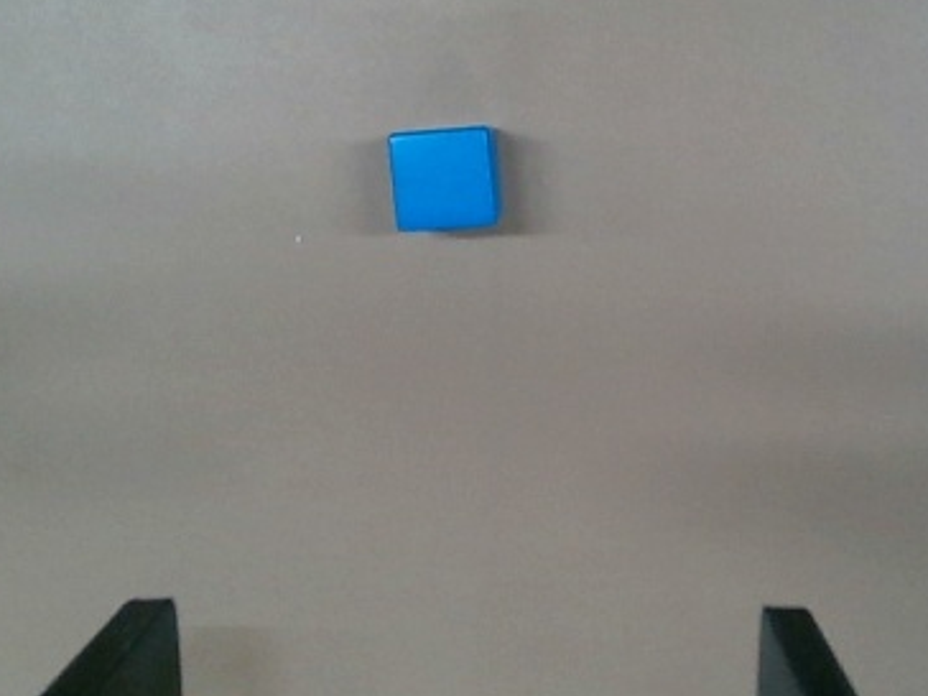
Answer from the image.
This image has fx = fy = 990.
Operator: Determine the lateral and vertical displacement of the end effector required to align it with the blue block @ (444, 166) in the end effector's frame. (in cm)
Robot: left by 3.5, up by 7.3
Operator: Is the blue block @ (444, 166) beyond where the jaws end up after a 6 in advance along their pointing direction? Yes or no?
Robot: Yes
